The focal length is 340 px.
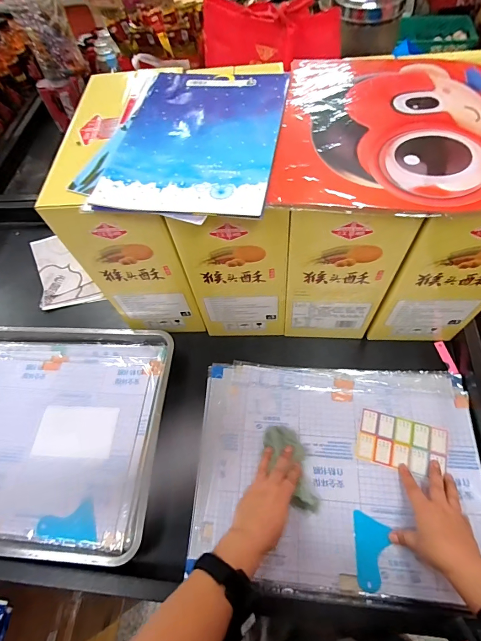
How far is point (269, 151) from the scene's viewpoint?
1.436ft

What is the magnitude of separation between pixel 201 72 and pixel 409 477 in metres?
0.731

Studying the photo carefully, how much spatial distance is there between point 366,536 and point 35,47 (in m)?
1.333

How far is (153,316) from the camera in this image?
679mm

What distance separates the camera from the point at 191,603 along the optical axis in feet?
1.238

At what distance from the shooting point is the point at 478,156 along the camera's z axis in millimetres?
411

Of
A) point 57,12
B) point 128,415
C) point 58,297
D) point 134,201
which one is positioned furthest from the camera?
point 57,12

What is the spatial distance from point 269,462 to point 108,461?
280 millimetres

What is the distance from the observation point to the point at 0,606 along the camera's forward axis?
1.572 feet

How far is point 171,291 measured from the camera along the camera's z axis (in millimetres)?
600

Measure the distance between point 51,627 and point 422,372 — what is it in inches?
32.81

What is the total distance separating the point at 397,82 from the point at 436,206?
0.760 ft

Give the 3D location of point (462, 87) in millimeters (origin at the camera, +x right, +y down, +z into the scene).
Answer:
(304, -320, 470)

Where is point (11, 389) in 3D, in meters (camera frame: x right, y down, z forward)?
(-0.445, 0.134, 0.666)

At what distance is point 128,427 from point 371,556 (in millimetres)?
443

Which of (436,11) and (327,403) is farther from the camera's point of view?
(436,11)

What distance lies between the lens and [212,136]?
1.522 feet

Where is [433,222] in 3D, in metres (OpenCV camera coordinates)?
(0.234, -0.119, 0.416)

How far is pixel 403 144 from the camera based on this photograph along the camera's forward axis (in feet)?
1.414

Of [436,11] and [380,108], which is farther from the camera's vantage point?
[436,11]

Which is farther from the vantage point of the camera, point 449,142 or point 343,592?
point 343,592

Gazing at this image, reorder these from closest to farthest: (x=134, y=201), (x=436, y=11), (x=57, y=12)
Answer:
(x=134, y=201) → (x=57, y=12) → (x=436, y=11)

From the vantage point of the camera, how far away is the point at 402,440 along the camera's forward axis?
0.594 metres
